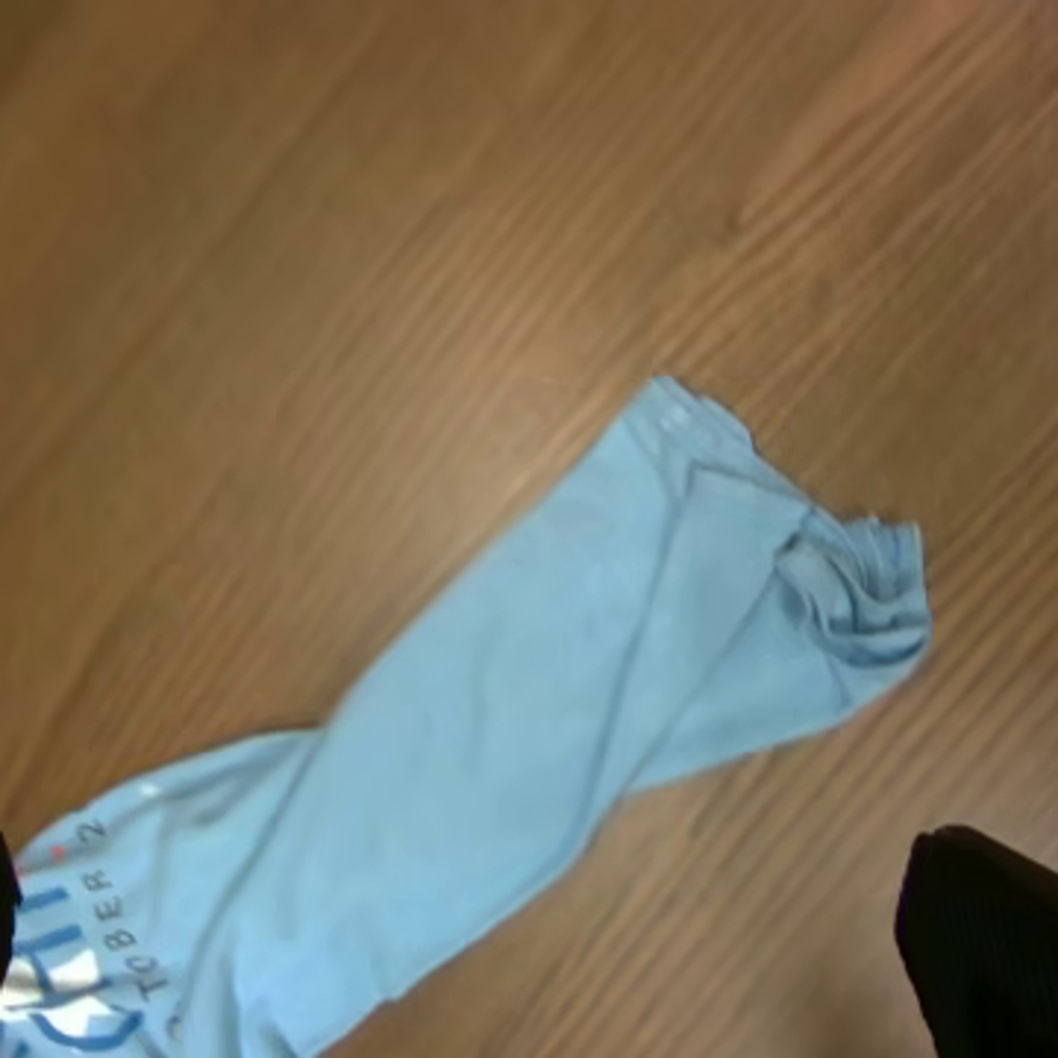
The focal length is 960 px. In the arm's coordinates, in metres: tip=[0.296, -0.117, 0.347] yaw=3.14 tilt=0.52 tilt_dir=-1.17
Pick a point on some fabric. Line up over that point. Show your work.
Fabric: at (683, 618)
Where the gripper would land: (627, 637)
Error right in the image ≈ 0.025 m
Error up in the image ≈ 0.010 m
Image right, in the arm's axes = (cos(yaw), sin(yaw)) = (cos(3.14), sin(3.14)) = (-1.000, 0.002)
Image up, in the arm's axes = (-sin(yaw), cos(yaw)) = (-0.002, -1.000)
Move = error right · image right + error up · image up = 0.025 · (-1.000, 0.002) + 0.010 · (-0.002, -1.000) = (-0.025, -0.010) m
Target = tip + move = (0.296, -0.117) + (-0.025, -0.010) = (0.271, -0.127) m
Distance to move = √((-0.025)² + (-0.010)²) = 0.027 m
Lined up to begin with (within 0.02 m)? 0.027 ≥ 0.02, so no
